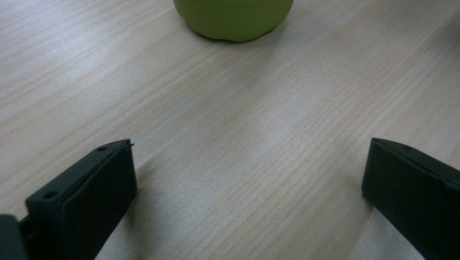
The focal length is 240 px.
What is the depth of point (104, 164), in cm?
6.6
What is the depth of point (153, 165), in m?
0.101
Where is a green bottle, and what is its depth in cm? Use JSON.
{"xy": [233, 18], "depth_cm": 11.6}
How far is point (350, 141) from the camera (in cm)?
10.7
